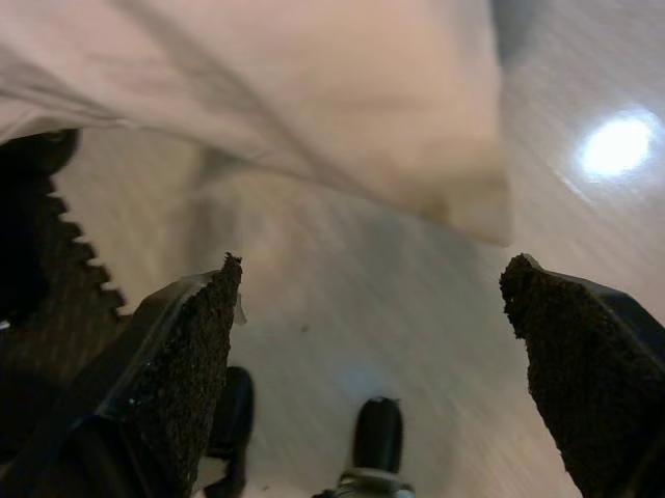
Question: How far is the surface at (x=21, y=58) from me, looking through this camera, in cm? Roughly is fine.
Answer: That's 23 cm.

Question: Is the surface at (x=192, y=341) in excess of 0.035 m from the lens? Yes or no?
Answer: Yes.

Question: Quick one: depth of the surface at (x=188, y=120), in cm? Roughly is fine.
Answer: Estimated at 24 cm.

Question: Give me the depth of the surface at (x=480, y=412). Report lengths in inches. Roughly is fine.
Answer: Roughly 22 in from the viewpoint.

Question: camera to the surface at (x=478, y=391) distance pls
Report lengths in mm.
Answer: 575 mm or so.

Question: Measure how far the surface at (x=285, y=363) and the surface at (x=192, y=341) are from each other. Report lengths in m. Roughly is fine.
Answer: About 0.58 m, straight-line.

